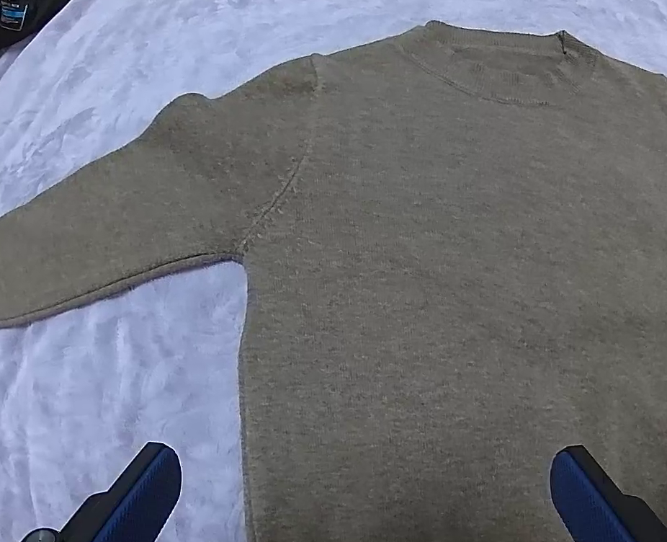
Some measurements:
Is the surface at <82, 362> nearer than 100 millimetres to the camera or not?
No
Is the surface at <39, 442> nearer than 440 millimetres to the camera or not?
Yes
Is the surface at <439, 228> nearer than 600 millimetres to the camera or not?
Yes
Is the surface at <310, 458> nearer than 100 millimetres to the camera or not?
No
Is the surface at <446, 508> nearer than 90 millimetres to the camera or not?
No
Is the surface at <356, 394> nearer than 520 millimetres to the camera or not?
Yes
